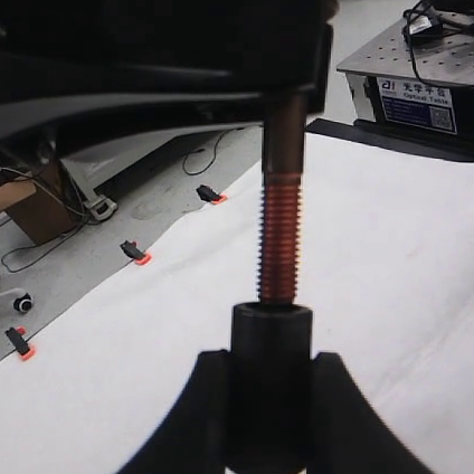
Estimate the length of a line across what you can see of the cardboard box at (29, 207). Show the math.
True span ~ 31.8 cm
Endpoints: (21, 177), (40, 244)
Span in the image = sqrt((40 - 21)**2 + (244 - 177)**2) = 70 px
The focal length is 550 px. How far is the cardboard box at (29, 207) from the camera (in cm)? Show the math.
Distance from the camera = focal length * true span / span in the image = 550 * 31.8 / 70 = 249.9 cm
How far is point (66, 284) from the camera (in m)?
2.196
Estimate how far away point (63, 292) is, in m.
2.159
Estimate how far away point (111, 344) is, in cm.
59.6
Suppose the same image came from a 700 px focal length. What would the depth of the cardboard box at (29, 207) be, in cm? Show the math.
Distance from the camera = focal length * true span / span in the image = 700 * 31.8 / 70 = 318.0 cm
